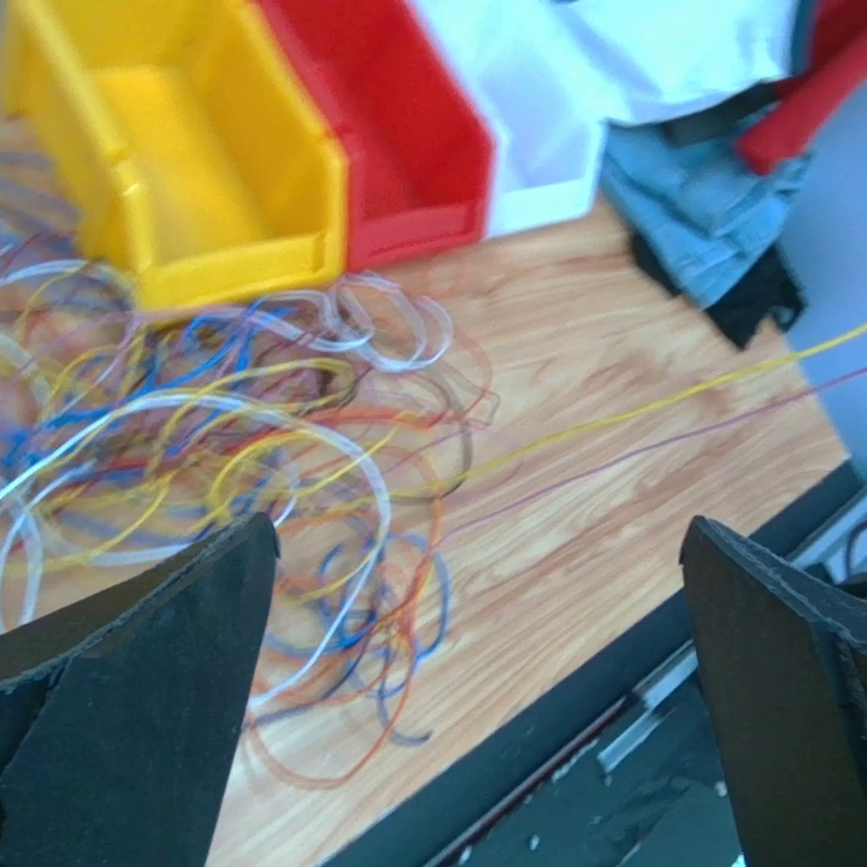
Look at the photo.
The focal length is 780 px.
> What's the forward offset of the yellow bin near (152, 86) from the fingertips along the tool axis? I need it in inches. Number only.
14.4
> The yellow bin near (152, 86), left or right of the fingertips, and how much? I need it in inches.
7.7 to the left
